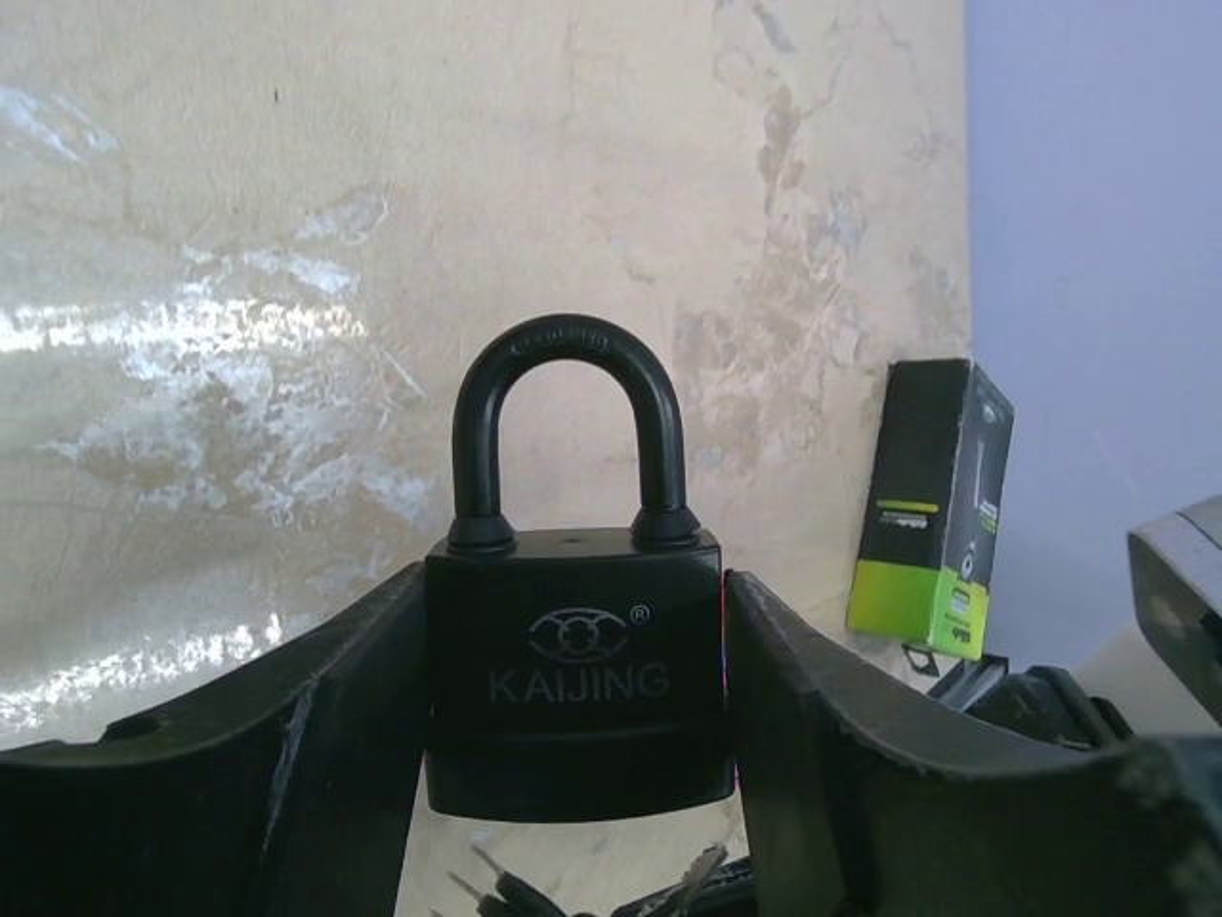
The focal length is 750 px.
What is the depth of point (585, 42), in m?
0.29
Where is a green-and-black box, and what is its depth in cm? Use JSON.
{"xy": [923, 574], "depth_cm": 45.1}
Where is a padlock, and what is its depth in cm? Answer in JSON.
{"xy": [575, 639], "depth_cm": 12.5}
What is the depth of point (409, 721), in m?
0.12
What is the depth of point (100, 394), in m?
0.18
